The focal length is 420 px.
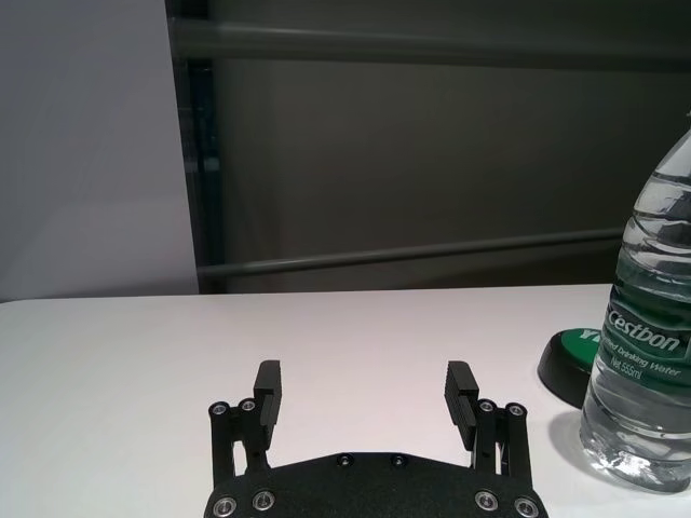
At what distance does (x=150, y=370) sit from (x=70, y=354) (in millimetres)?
87

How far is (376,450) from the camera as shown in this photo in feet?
0.914

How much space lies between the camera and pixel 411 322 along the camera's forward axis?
1.454 ft

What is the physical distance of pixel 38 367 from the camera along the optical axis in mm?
365

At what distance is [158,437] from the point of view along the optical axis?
0.288m

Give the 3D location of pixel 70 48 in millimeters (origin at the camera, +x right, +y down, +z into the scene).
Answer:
(-271, -210, 419)

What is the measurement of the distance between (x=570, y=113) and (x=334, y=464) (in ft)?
3.444

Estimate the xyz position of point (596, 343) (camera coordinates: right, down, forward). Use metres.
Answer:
(0.196, 0.066, 0.324)

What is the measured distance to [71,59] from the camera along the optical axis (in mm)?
422

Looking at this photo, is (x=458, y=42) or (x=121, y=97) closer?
(x=121, y=97)

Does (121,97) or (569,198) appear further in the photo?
(569,198)

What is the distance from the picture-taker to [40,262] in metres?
0.480

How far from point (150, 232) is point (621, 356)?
471 millimetres

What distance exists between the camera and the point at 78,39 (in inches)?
16.45

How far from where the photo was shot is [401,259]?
0.730 metres

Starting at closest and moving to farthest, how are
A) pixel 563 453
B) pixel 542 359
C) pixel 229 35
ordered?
pixel 563 453
pixel 542 359
pixel 229 35

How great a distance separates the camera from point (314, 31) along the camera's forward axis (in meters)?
0.594

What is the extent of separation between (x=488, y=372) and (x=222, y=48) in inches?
19.97

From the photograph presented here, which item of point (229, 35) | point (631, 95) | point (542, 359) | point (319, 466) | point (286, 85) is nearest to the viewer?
point (319, 466)

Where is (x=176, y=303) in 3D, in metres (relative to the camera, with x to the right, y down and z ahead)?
(-0.188, 0.052, 0.480)

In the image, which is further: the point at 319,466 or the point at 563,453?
the point at 563,453

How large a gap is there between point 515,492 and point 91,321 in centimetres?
46.1

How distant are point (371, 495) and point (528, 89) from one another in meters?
0.989
